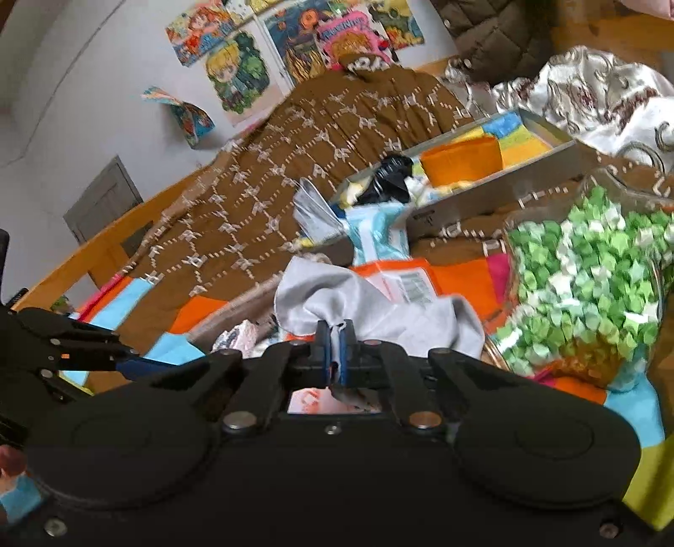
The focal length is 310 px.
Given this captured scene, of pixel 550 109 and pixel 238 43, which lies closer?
pixel 550 109

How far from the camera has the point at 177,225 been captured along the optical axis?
22.63 inches

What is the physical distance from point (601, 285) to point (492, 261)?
11.6 centimetres

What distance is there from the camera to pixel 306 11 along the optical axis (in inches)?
34.41

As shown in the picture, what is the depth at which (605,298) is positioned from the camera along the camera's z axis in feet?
0.401

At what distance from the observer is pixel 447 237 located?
300 mm

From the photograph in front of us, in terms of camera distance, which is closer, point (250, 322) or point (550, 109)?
point (250, 322)

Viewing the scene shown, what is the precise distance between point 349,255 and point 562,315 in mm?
215

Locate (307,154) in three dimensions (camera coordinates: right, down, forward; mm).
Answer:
(-68, -225, 602)

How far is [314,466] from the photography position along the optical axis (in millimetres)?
45

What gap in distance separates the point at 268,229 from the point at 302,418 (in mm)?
481

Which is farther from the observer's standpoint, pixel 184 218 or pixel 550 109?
pixel 184 218

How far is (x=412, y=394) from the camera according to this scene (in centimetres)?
6.8

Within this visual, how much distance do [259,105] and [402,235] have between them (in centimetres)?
104.6

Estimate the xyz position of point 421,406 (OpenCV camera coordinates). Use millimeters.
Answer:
(18, 31, 62)

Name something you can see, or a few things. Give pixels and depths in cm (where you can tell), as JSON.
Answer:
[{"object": "wooden-framed bed", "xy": [105, 257]}, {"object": "grey cloth", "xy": [371, 312], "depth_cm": 15.1}]

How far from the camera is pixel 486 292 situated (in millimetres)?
219

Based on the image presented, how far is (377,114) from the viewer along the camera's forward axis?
572mm
